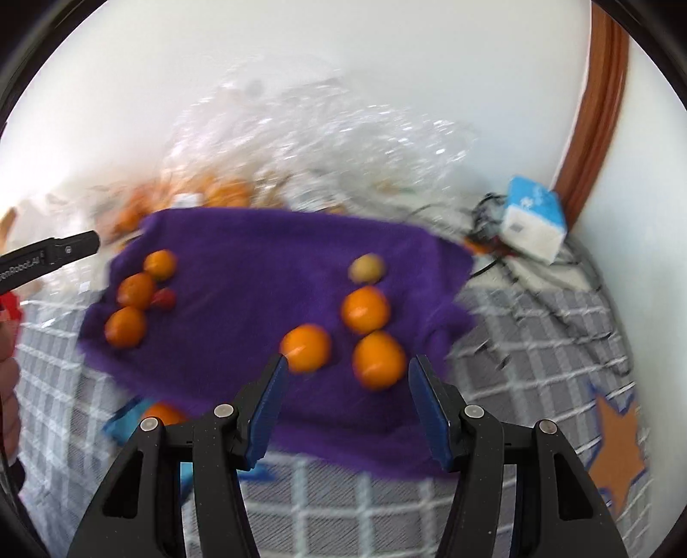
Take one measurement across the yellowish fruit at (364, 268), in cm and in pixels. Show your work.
True size ~ 3.3 cm
Edges: (348, 268), (385, 268)
Size in pixels = 385 - 348 = 37 px
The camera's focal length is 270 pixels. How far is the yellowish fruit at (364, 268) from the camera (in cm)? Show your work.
Distance = focal length * true size / size in pixels = 270 * 3.3 / 37 = 24.1 cm
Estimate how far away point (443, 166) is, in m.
0.293
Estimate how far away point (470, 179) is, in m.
0.378
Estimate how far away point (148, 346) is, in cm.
18.8
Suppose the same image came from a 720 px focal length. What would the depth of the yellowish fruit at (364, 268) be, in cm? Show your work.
Distance = focal length * true size / size in pixels = 720 * 3.3 / 37 = 64.2 cm
